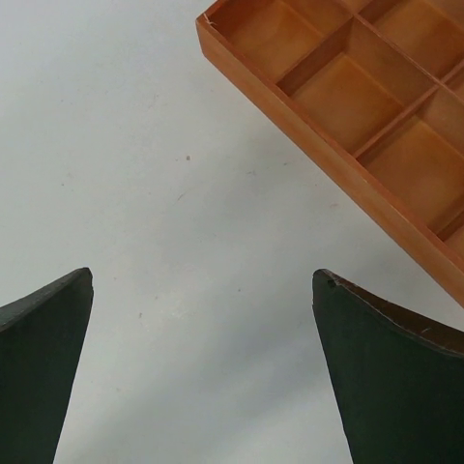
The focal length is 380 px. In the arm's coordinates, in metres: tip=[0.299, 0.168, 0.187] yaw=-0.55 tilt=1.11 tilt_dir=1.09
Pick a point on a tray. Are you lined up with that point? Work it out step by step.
Tray: at (389, 89)
Going straight down, the gripper lands at: (232, 298)
Offset right in the image ≈ 0.137 m
Offset up in the image ≈ 0.171 m
Image right, in the arm's axes = (cos(yaw), sin(yaw)) = (cos(-0.55), sin(-0.55)) = (0.853, -0.523)
Image up, in the arm's axes = (-sin(yaw), cos(yaw)) = (0.523, 0.853)
Move = offset right × image right + offset up × image up = 0.137 × (0.853, -0.523) + 0.171 × (0.523, 0.853) = (0.206, 0.074) m
Goal = tip + move = (0.299, 0.168) + (0.206, 0.074) = (0.505, 0.242) m
Distance to move = √(0.206² + 0.074²) = 0.219 m
Lined up (within 0.02 m)? 0.219 ≥ 0.02, so no
